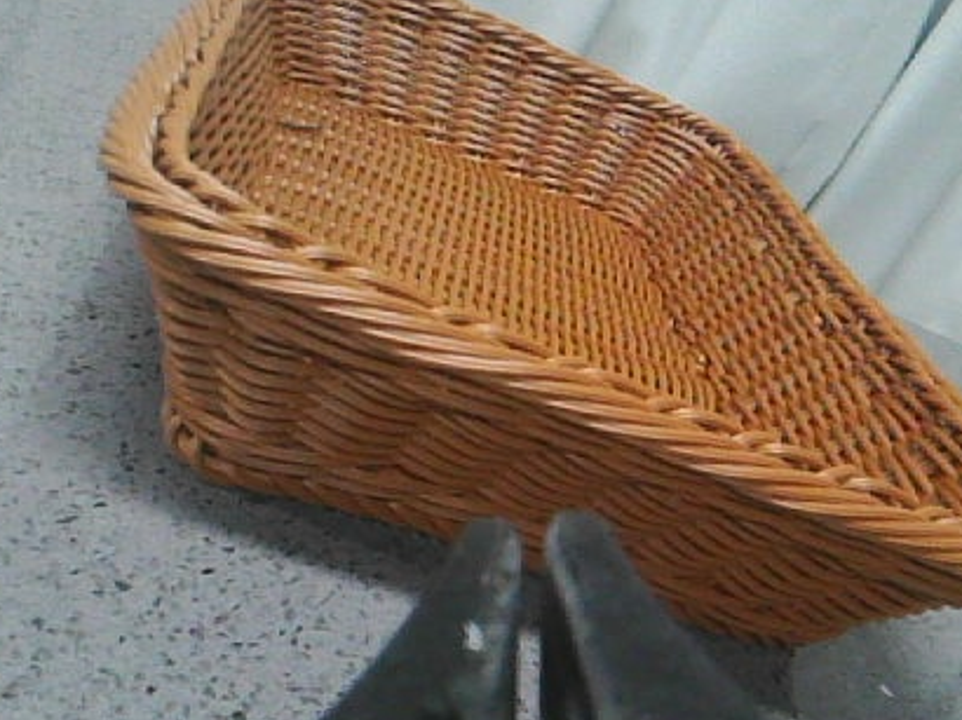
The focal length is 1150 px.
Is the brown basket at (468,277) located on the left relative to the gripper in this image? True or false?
true
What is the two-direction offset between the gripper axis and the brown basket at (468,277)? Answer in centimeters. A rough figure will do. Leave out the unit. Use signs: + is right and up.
(-2, -5)
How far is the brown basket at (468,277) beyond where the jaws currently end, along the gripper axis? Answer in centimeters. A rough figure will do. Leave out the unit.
27
